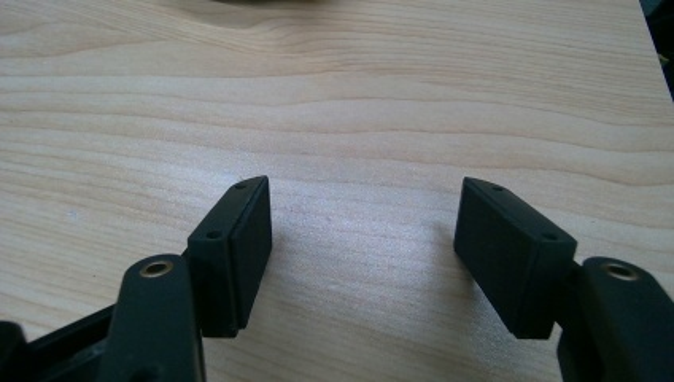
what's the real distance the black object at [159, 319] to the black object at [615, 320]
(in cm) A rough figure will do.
8 cm
